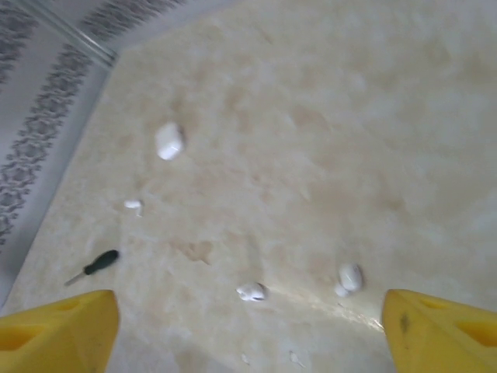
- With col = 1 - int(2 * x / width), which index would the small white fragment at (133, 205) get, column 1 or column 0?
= column 1
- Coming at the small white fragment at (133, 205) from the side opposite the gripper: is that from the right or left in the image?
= left
